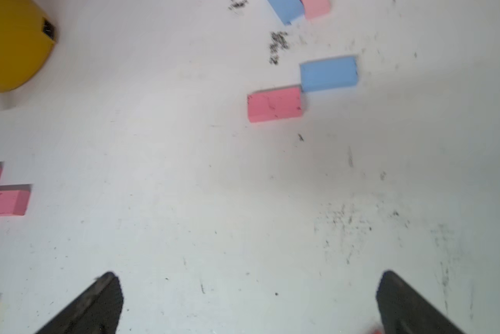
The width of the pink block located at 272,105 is 1.2in.
